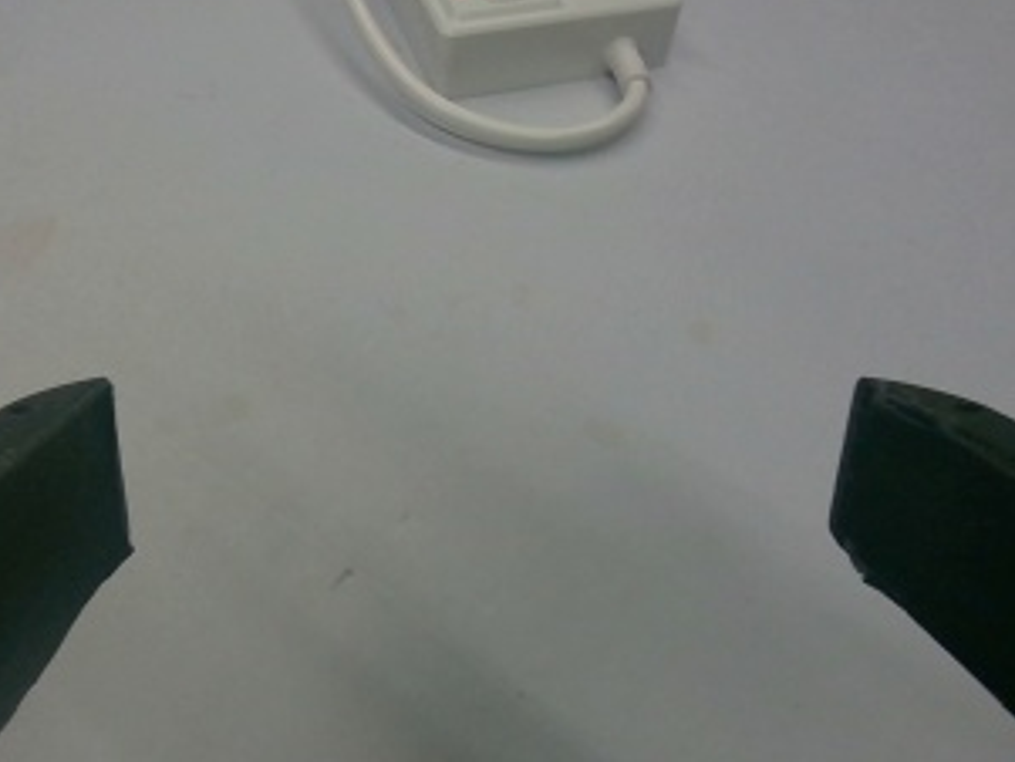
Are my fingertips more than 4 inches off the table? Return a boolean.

false

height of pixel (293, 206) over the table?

Relative to the table, the height of pixel (293, 206) is 0.0 inches.

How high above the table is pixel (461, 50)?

Pixel (461, 50) is 0.7 inches above the table.

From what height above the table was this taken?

The camera is 6.0 inches above the table.

